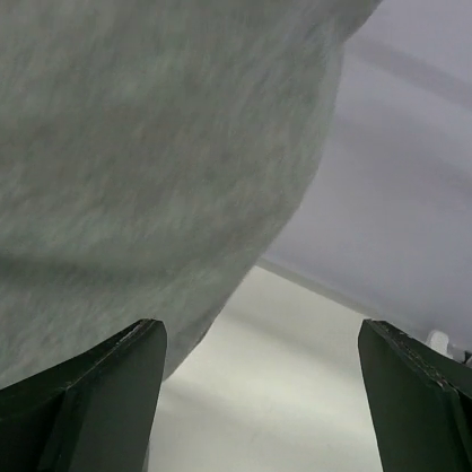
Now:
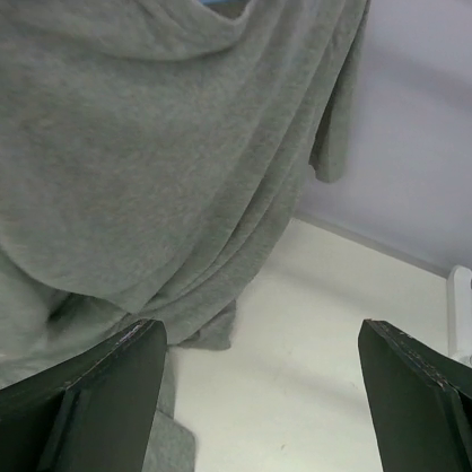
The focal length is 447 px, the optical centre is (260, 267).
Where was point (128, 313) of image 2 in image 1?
hidden
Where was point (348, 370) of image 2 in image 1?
[325, 433]
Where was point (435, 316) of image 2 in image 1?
hidden
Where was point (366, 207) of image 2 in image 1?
[349, 269]
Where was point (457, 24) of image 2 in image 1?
[437, 112]
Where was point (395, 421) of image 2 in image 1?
on the gripper
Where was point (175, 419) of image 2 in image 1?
out of view
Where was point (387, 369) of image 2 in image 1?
on the gripper
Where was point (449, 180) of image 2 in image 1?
[429, 249]
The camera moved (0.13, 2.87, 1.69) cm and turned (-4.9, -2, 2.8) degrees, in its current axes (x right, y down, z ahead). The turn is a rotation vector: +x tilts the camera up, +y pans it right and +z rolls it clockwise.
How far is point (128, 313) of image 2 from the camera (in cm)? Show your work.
Same point in image 1: hidden, so can't triangulate
Depth by eye: about 46.2 cm
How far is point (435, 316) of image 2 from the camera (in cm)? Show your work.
Same point in image 1: hidden, so can't triangulate
Depth by eye: about 66.1 cm
